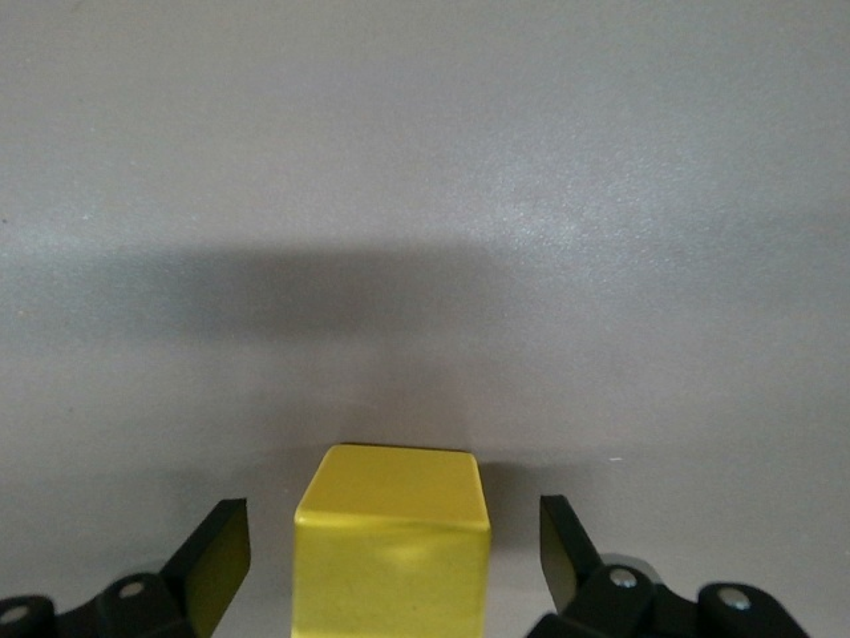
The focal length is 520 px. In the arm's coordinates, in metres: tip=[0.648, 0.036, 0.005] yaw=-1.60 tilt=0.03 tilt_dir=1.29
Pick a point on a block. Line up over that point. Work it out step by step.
Block: pixel (392, 499)
Spot straight below the gripper: (394, 508)
Offset right in the picture ≈ 0.001 m
Offset up in the picture ≈ 0.011 m
Picture right, in the arm's axes = (cos(yaw), sin(yaw)) = (cos(-1.60), sin(-1.60)) = (-0.029, -1.000)
Picture up, in the arm's axes = (-sin(yaw), cos(yaw)) = (1.000, -0.029)
Move = offset right * picture right + offset up * picture up = 0.001 * (-0.029, -1.000) + 0.011 * (1.000, -0.029) = (0.011, -0.001) m
Target = tip + move = (0.648, 0.036) + (0.011, -0.001) = (0.659, 0.035) m
Distance to move = sqrt(0.011^2 + (-0.001)^2) = 0.011 m
Lined up to begin with (within 0.02 m)? 0.011 < 0.02, so yes
